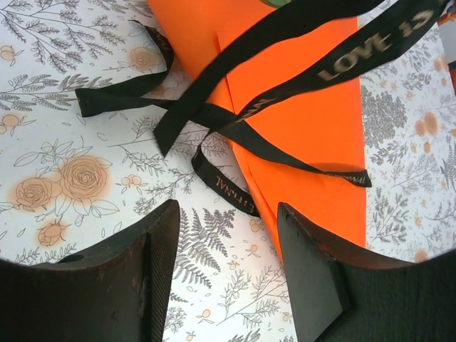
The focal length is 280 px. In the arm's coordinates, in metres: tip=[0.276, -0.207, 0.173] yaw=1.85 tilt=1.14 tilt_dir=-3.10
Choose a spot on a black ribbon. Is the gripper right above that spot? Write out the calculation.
Black ribbon: at (214, 117)
Where the gripper would land: (159, 219)
Gap right in the picture ≈ 0.036 m
Gap up in the picture ≈ 0.098 m
Picture right, in the arm's axes = (cos(yaw), sin(yaw)) = (cos(1.85), sin(1.85)) = (-0.276, 0.961)
Picture up, in the arm's axes = (-sin(yaw), cos(yaw)) = (-0.961, -0.276)
Move = gap right × picture right + gap up × picture up = 0.036 × (-0.276, 0.961) + 0.098 × (-0.961, -0.276) = (-0.104, 0.008) m
Target = tip + move = (0.276, -0.207) + (-0.104, 0.008) = (0.172, -0.199) m
Distance to move = √((-0.104)² + 0.008²) = 0.104 m
Lined up (within 0.02 m)? 0.104 ≥ 0.02, so no
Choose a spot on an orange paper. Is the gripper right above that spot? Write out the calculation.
Orange paper: at (306, 128)
Where the gripper would land: (159, 219)
Gap right in the picture ≈ 0.167 m
Gap up in the picture ≈ 0.113 m
Picture right, in the arm's axes = (cos(yaw), sin(yaw)) = (cos(1.85), sin(1.85)) = (-0.276, 0.961)
Picture up, in the arm's axes = (-sin(yaw), cos(yaw)) = (-0.961, -0.276)
Move = gap right × picture right + gap up × picture up = 0.167 × (-0.276, 0.961) + 0.113 × (-0.961, -0.276) = (-0.155, 0.129) m
Target = tip + move = (0.276, -0.207) + (-0.155, 0.129) = (0.121, -0.078) m
Distance to move = √((-0.155)² + 0.129²) = 0.202 m
Lined up (within 0.02 m)? 0.202 ≥ 0.02, so no
